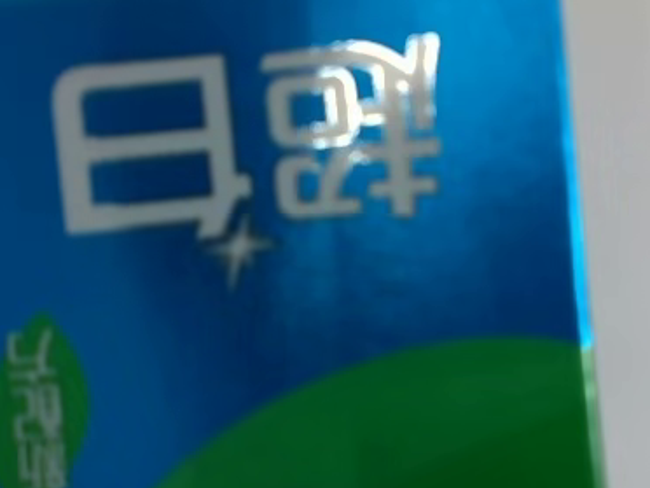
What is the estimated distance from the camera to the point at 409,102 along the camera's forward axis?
79 millimetres

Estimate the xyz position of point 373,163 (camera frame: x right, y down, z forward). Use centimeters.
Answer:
(0.4, -0.6, 7.9)

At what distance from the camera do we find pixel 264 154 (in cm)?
7.8

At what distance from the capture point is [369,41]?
0.261ft

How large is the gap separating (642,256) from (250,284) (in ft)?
1.12

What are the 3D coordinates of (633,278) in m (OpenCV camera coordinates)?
(0.114, 0.013, 0.396)

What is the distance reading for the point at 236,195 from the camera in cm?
7.8

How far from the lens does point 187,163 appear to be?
0.08 meters

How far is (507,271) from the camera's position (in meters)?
0.08

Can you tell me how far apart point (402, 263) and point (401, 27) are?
1.7 cm

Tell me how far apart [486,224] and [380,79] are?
1.3 centimetres

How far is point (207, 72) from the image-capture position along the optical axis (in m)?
0.08

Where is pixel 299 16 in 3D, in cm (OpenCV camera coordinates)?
(-0.2, -1.7, 7.9)

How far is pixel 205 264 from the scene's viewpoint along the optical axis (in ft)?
0.25

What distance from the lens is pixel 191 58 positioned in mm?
79
